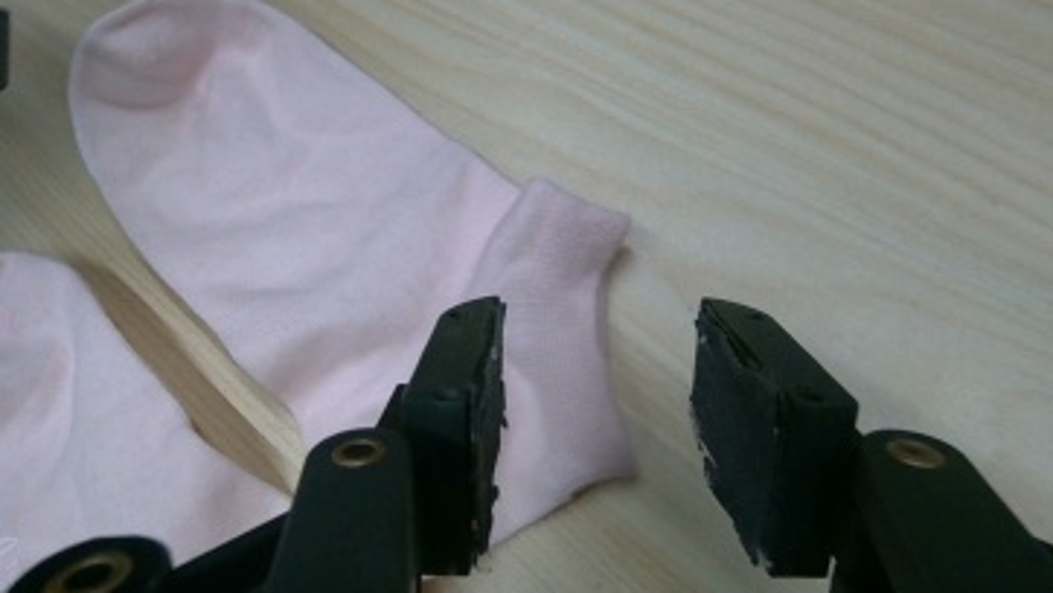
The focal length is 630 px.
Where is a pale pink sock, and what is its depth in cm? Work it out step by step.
Position in the image: (321, 219)
Edges: (275, 392), (431, 130)
Size in the image = sqrt((431 - 275)^2 + (392 - 130)^2) = 305 px
Real size: about 8.2 cm
Depth = focal length * real size / size in the image = 630 * 8.2 / 305 = 16.9 cm
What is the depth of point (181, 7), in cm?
19.7
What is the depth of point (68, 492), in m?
0.160
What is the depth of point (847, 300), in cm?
14.4
